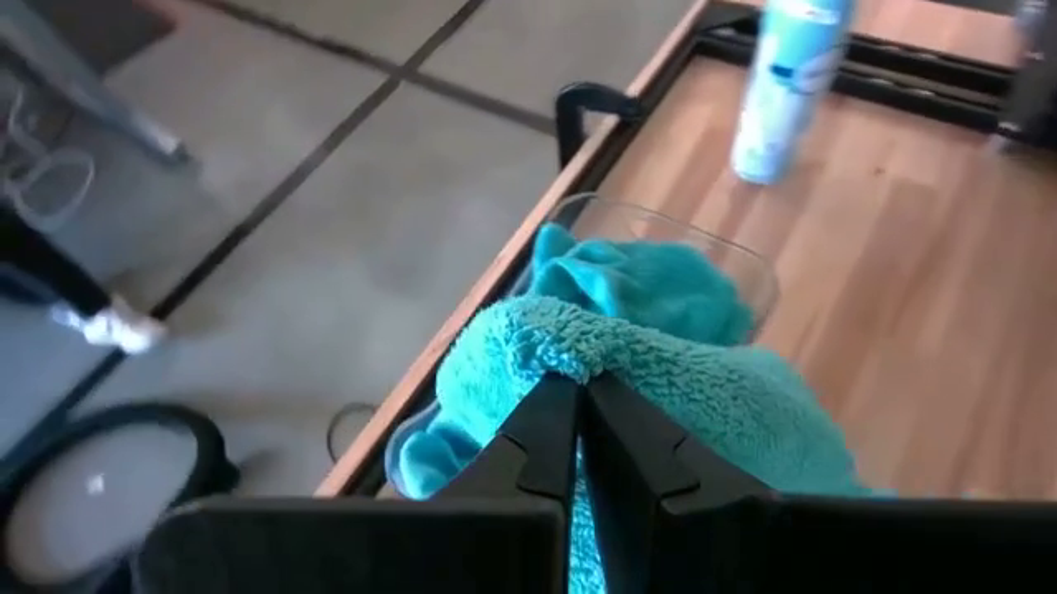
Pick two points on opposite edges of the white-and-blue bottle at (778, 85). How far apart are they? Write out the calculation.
Real span ≈ 5.8 cm
Edges: (749, 79), (820, 95)
Span in pixels = sqrt((820 - 749)^2 + (95 - 79)^2) = 73 px
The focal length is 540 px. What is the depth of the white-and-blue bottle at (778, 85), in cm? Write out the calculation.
Distance from the camera = focal length * real span / span in pixels = 540 * 5.8 / 73 = 42.9 cm
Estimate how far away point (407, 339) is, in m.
1.450
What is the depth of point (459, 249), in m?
1.578
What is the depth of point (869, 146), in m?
0.525
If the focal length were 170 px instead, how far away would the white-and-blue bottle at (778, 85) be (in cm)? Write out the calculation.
Distance from the camera = focal length * real span / span in pixels = 170 * 5.8 / 73 = 13.5 cm
